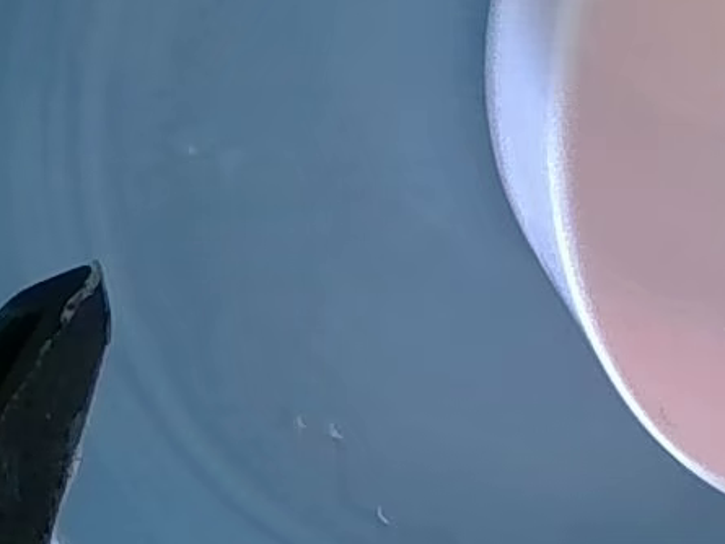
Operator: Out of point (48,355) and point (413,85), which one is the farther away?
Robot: Point (413,85).
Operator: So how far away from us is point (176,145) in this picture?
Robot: Roughly 151 millimetres.
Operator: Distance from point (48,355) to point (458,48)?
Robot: Roughly 92 millimetres.
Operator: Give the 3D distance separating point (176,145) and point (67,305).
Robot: Roughly 51 millimetres.
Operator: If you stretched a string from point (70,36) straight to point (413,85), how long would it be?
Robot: Roughly 52 millimetres.
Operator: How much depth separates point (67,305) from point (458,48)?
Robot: Roughly 62 millimetres.
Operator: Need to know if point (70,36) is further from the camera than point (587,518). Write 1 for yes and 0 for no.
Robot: 0
